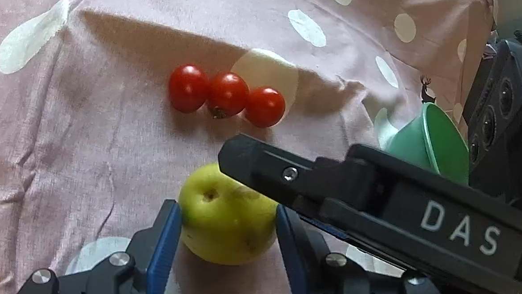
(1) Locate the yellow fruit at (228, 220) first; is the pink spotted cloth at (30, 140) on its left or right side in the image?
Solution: left
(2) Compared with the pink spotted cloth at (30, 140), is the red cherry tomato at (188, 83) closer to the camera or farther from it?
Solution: farther
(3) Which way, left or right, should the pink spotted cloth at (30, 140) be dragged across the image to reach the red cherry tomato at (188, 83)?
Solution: right
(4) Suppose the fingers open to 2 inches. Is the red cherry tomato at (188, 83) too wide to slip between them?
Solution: No.
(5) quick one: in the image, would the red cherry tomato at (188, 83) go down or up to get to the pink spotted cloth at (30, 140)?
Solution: down
